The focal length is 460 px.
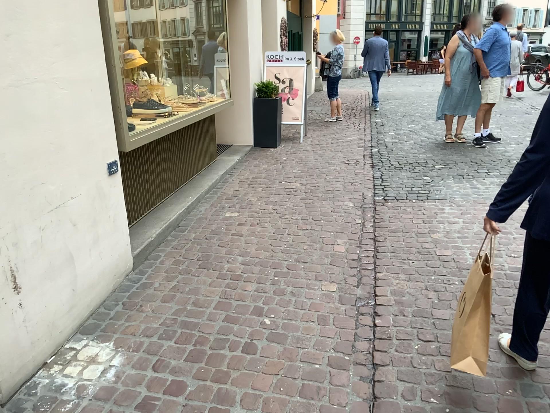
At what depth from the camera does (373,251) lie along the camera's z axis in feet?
10.9

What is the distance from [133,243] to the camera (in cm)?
327

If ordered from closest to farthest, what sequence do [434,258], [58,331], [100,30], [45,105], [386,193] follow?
1. [45,105]
2. [58,331]
3. [100,30]
4. [434,258]
5. [386,193]

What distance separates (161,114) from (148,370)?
2393mm

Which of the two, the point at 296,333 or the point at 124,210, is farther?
the point at 124,210

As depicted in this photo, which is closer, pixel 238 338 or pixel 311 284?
pixel 238 338

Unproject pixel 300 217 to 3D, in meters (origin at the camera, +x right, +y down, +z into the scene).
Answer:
(0.26, 0.09, 3.96)

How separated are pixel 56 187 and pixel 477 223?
310 cm

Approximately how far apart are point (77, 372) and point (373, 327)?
1495 mm

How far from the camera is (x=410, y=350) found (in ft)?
7.36

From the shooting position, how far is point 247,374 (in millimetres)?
2113

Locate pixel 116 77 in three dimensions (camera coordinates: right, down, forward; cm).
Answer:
(-93, -78, 276)

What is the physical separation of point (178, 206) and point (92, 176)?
4.86 ft

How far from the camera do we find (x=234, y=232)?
12.0ft

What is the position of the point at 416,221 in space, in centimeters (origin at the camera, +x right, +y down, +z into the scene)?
(122, 12, 381)

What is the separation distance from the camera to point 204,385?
2047 mm

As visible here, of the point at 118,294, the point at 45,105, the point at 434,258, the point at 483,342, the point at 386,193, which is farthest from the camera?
the point at 386,193

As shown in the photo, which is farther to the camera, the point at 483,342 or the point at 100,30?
the point at 100,30

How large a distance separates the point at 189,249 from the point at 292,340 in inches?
50.6

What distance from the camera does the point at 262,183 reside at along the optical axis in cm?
487

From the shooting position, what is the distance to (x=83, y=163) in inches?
96.4

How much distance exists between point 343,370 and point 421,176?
3291mm

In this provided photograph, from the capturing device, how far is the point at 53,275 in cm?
222
